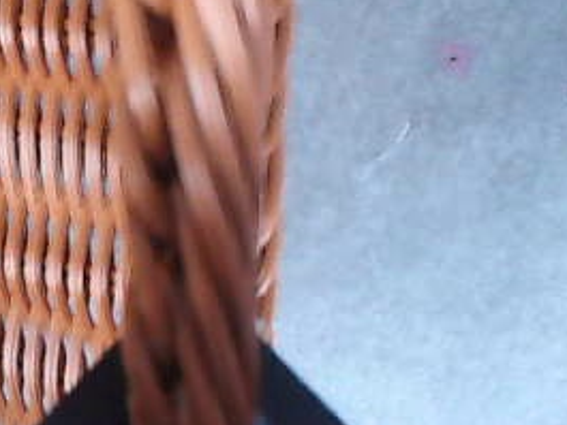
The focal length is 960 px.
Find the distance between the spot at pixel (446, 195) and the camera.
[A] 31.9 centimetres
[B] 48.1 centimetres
A

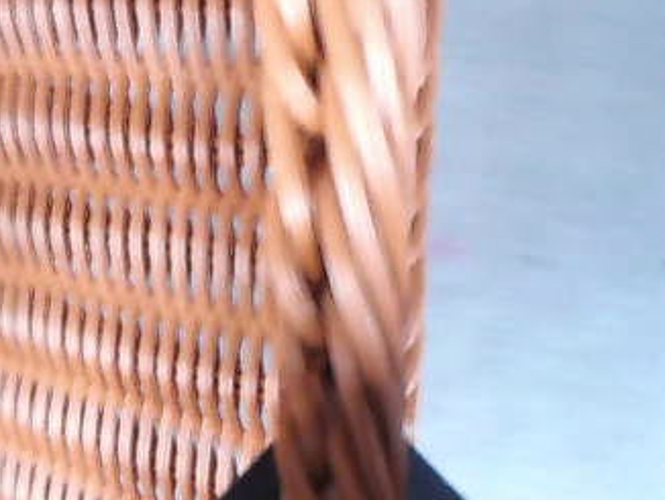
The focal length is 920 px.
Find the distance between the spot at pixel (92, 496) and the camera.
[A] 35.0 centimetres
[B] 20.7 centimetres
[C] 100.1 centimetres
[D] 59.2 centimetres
B

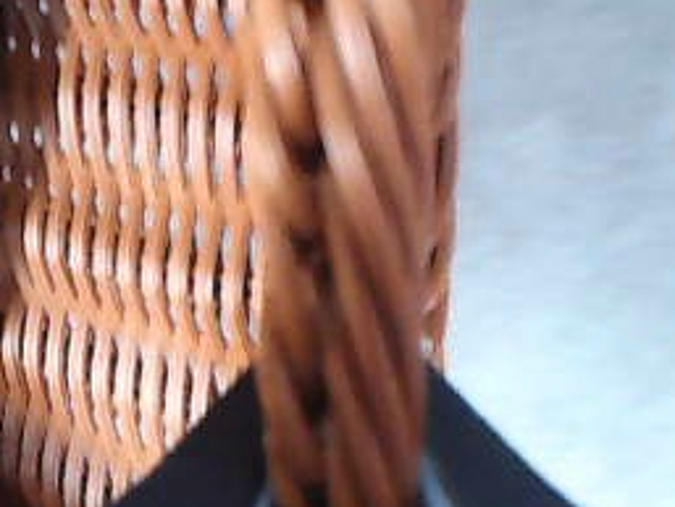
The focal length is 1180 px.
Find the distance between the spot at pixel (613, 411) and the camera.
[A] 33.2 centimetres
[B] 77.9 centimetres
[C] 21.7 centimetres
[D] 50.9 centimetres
A

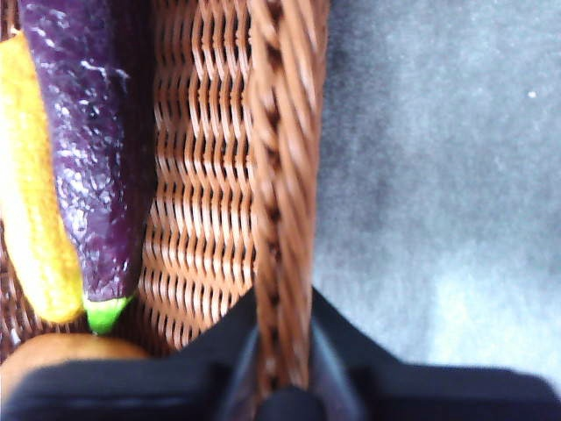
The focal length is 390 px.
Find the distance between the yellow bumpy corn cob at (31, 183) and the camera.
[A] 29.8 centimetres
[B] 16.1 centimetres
B

